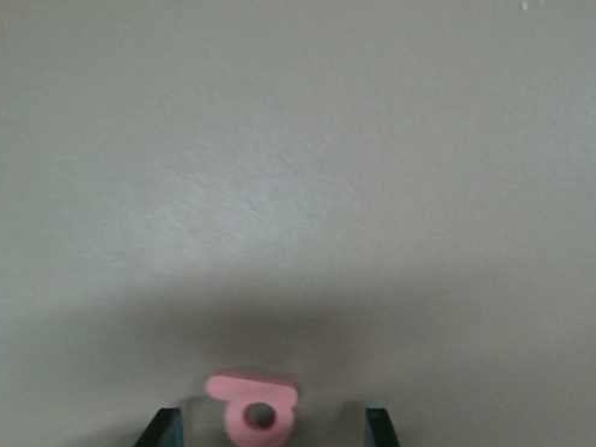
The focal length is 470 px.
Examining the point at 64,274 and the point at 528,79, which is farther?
the point at 528,79

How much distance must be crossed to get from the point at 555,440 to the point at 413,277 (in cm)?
8.7

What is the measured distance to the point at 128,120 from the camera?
17.2 cm

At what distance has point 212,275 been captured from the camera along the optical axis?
17.0 centimetres

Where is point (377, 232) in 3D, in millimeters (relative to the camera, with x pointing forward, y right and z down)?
(177, 30, 4)

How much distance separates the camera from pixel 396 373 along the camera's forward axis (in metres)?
0.173

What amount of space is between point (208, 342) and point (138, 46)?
112mm

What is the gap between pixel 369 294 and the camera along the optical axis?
0.175 m

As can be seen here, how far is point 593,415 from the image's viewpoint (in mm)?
178

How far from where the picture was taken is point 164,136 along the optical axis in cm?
17.3

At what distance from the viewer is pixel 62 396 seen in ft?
0.531

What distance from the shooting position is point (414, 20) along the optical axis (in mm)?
185

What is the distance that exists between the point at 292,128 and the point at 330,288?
62mm

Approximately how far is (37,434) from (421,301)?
14.8 cm

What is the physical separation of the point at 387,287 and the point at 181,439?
91mm

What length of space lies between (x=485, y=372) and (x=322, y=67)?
0.133 m

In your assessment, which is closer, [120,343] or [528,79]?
[120,343]

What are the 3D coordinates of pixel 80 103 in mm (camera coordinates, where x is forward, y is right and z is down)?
(171, -79, -44)

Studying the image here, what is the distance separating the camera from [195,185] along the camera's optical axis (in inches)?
6.79

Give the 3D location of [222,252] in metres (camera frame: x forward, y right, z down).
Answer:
(0.171, -0.028, 0.011)
